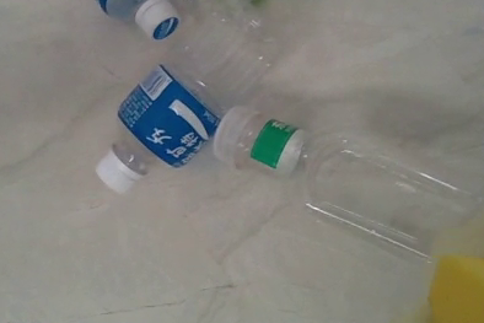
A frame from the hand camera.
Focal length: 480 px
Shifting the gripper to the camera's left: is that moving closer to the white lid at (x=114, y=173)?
yes
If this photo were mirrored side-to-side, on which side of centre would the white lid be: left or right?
right
